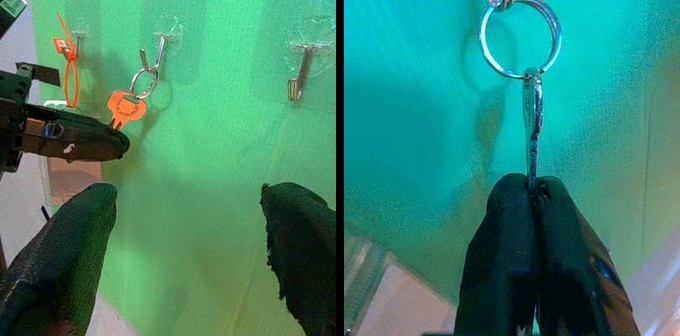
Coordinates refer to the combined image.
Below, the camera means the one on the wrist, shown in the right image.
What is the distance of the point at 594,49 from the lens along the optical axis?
120 mm

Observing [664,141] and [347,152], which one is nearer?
[347,152]

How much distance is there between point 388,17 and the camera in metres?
0.073

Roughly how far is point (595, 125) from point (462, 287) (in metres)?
0.106

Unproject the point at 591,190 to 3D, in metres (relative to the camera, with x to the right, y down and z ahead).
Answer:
(0.046, 0.013, 0.166)

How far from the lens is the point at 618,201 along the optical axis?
19.4cm

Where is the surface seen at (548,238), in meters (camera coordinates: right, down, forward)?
(0.009, 0.016, 0.067)

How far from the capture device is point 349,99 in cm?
7.6

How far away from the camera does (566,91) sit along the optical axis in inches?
4.78

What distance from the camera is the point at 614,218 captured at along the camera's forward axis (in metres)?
0.203

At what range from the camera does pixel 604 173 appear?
16.8cm

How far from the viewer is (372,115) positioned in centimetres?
8.1

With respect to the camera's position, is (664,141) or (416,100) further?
(664,141)

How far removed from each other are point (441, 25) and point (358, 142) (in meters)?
0.041

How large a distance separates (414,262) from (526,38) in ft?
0.305

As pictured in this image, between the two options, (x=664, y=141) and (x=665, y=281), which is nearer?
(x=664, y=141)

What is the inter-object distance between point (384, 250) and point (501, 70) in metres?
0.075
